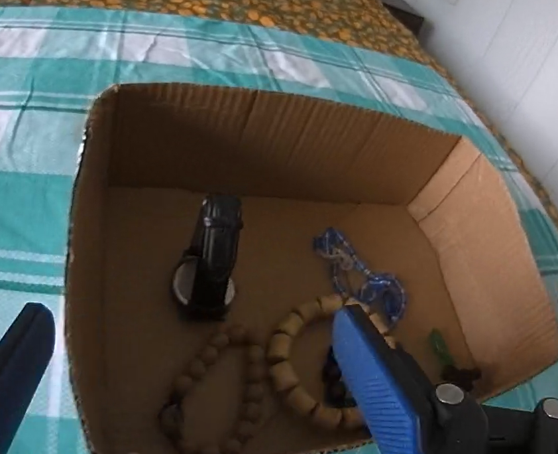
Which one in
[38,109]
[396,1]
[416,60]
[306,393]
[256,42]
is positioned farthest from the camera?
[396,1]

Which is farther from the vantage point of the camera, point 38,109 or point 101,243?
point 38,109

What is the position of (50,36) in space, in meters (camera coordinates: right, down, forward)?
(-0.254, -0.221, 0.380)

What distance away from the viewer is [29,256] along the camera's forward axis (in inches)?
8.73

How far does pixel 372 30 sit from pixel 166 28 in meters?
1.367

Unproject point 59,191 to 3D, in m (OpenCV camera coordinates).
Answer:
(-0.154, -0.024, 0.259)

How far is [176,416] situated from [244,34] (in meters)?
0.480

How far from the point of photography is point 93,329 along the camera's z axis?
0.182m

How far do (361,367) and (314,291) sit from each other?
0.181m

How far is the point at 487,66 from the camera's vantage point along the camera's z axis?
204.5cm

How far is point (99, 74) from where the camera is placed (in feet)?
1.172

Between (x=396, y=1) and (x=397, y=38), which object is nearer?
(x=397, y=38)

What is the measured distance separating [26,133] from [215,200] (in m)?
0.194

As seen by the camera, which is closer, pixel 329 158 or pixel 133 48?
pixel 329 158

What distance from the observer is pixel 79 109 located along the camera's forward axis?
0.317 metres

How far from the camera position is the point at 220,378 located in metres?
0.216

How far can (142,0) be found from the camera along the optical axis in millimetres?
1139

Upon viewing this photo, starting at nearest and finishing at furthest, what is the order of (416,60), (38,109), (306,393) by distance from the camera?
(306,393) < (38,109) < (416,60)

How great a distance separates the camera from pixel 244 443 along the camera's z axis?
200 mm

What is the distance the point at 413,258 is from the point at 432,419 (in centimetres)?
27.6

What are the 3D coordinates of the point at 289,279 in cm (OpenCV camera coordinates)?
(0.8, 3.6, 28.1)

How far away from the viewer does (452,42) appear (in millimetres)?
2264

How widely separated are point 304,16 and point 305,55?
107.3cm
